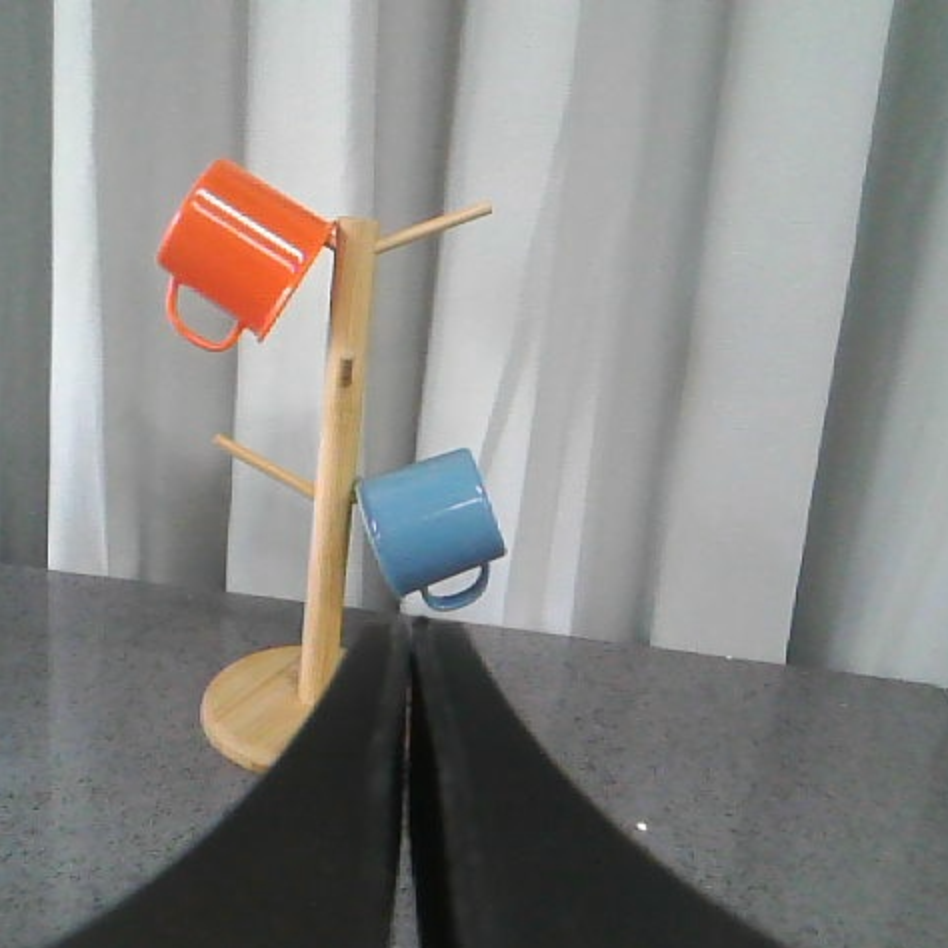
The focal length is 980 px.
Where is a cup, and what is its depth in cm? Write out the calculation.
Pixel: (433, 529)
Edges: (376, 556), (493, 515)
Span in the image = √((493 − 376)² + (556 − 515)²) = 124 px
Real span ≈ 6.7 cm
Depth = focal length × real span / span in the image = 980 × 6.7 / 124 = 53.0 cm
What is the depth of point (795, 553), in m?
0.673
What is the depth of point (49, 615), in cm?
67.2
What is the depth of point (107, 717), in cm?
56.2
